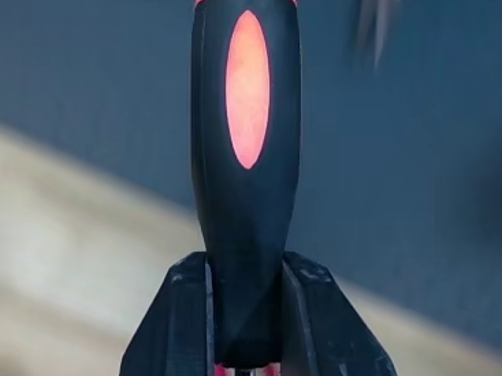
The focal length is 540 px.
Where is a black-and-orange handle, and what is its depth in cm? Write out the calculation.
Pixel: (245, 118)
Edge pixels: (192, 163), (297, 163)
Apparent size = 297 − 192 = 105 px
Physical size ≈ 2.2 cm
Depth = focal length × physical size ÷ apparent size = 540 × 2.2 ÷ 105 = 11.3 cm
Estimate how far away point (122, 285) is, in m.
0.337
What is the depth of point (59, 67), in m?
0.305
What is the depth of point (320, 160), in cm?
30.6
